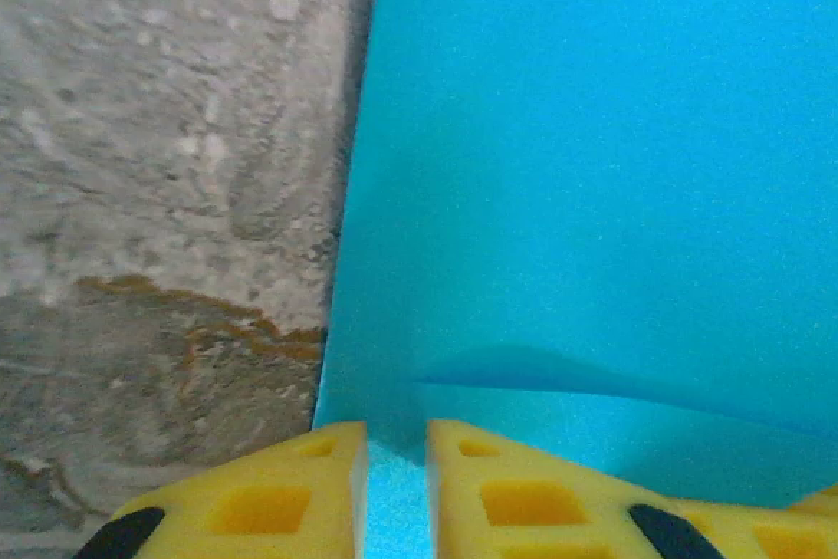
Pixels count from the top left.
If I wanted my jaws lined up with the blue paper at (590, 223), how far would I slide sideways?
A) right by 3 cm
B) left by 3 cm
A

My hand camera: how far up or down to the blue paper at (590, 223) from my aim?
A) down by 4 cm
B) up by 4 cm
B

